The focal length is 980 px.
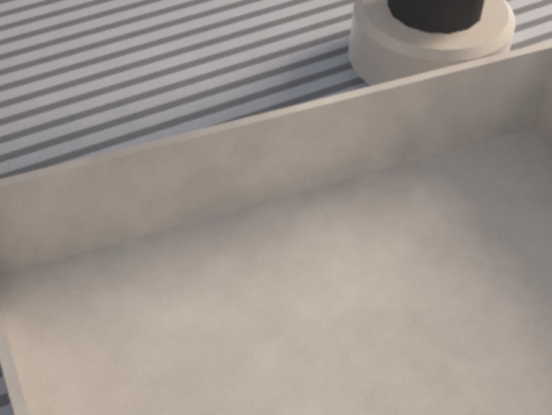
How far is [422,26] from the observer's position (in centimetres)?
48.4

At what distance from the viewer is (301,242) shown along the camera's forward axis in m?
0.42

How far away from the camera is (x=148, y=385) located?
37.0 centimetres

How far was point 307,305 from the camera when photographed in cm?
40.1

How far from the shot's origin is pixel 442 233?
0.43 metres

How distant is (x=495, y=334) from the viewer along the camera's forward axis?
1.298 feet

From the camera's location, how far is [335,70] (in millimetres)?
518

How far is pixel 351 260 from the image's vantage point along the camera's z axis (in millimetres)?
419

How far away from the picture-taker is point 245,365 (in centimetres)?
37.9
